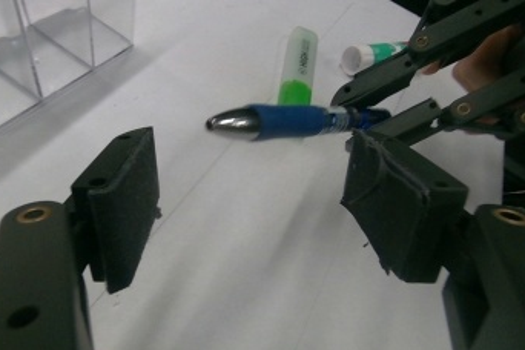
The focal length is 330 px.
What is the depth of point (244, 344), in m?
0.160
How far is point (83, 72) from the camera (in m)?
0.216
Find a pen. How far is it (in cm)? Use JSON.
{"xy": [255, 122], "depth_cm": 10.1}
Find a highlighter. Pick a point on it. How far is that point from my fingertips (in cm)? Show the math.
Where the fingertips would meet: at (245, 169), depth: about 10.8 cm
Highlighter: at (297, 83), depth: about 24.9 cm
Ahead = object depth - fingertip depth = 24.9 - 10.8 = 14.1 cm
Right of the fingertips: about 4.5 cm
Down from the fingertips: about -7.1 cm
Distance = sqrt(ahead^2 + right^2 + down^2) = sqrt(14.1^2 + 4.5^2 + (-7.1)^2) = 16.4 cm
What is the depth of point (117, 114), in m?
0.209
